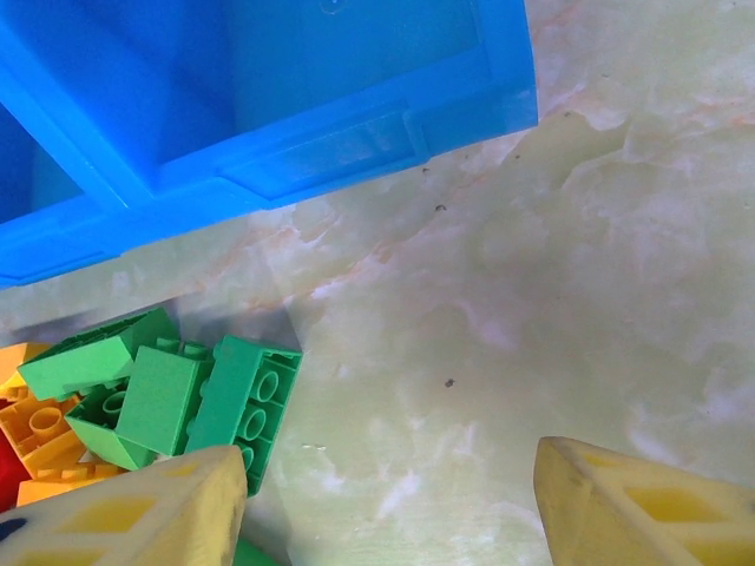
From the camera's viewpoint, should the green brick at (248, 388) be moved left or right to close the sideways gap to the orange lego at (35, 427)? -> left
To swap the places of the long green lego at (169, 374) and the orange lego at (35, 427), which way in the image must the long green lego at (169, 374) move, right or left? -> left
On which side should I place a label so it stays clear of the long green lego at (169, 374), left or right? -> right
